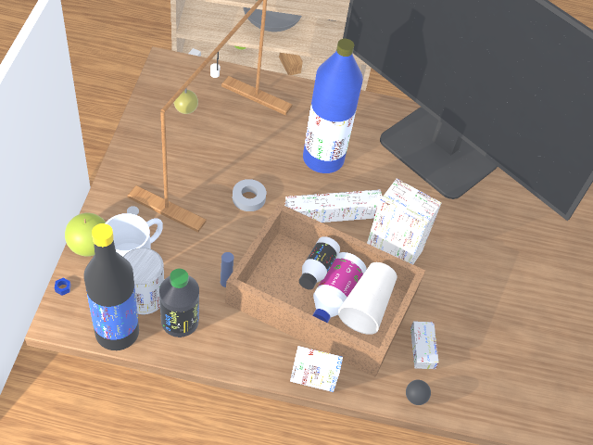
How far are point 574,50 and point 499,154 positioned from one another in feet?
1.002

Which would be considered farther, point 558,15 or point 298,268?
point 298,268

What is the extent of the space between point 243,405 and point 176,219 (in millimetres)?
645

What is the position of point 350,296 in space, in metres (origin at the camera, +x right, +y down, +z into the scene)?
(0.094, 0.128, 1.443)

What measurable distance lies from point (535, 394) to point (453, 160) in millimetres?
529

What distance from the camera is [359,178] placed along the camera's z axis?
1710 mm

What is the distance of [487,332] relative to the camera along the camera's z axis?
1525 millimetres

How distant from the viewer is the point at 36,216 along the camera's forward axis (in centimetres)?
197.7

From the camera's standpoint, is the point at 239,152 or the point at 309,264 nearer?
the point at 309,264

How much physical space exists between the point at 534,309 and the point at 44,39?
3.805ft

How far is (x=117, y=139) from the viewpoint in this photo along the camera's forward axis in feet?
5.595

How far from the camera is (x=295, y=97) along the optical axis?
182.7 centimetres

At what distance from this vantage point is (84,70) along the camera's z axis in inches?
104.19

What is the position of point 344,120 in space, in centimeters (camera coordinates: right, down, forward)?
(9.1, -19.6, 158.6)

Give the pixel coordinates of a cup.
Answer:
[369,299]

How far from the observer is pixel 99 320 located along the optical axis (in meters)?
1.350

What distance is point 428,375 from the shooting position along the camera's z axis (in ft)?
4.792
